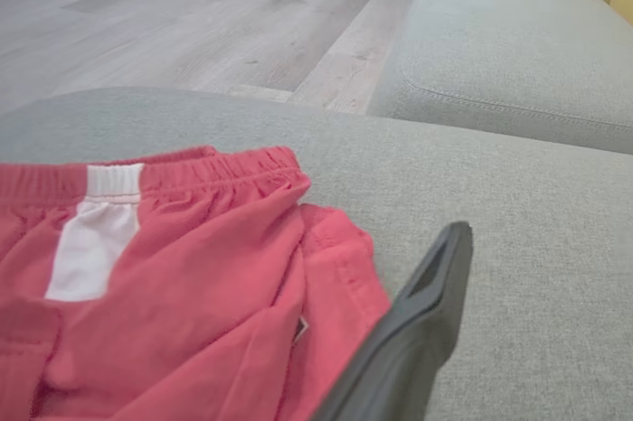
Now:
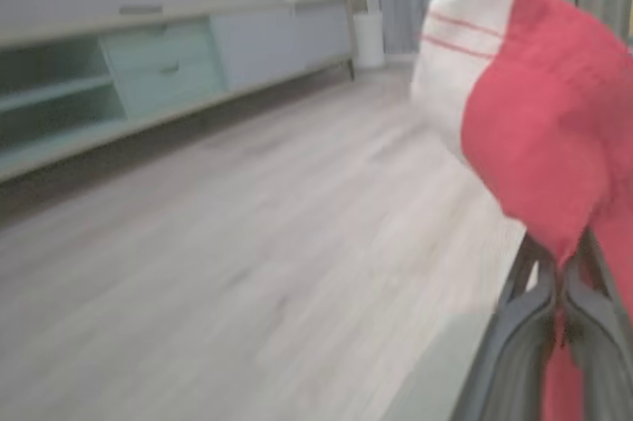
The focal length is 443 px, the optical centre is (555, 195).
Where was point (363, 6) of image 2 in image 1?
out of view
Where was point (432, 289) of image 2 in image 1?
hidden
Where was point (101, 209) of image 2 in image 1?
out of view
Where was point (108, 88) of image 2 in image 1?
out of view
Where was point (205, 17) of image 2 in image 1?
out of view
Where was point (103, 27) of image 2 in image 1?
out of view
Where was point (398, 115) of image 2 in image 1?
out of view
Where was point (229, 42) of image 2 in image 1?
out of view
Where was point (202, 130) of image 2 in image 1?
out of view
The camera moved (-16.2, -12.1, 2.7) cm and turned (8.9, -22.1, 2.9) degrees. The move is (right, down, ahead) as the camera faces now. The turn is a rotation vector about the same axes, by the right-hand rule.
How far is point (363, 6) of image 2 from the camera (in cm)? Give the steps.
In image 1: out of view, so can't triangulate
Estimated depth ≈ 308.9 cm
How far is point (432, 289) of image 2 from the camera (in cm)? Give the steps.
In image 1: hidden, so can't triangulate
Estimated depth ≈ 99.8 cm
